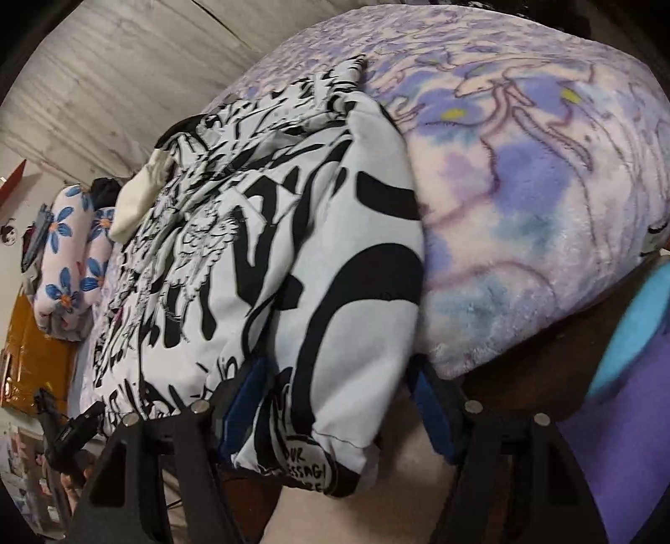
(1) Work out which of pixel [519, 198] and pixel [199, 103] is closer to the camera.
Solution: Closer: pixel [519, 198]
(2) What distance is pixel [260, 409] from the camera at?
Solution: 102 mm.
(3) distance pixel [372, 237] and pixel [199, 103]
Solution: Close to 1656 mm.
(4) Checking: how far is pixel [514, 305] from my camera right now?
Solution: Somewhere near 73 mm.
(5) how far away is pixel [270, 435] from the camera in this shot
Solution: The camera is 101 mm from pixel [270, 435].
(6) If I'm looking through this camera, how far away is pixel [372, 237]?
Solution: It's about 88 mm away.
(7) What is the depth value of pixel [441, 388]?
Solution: Depth: 78 mm.
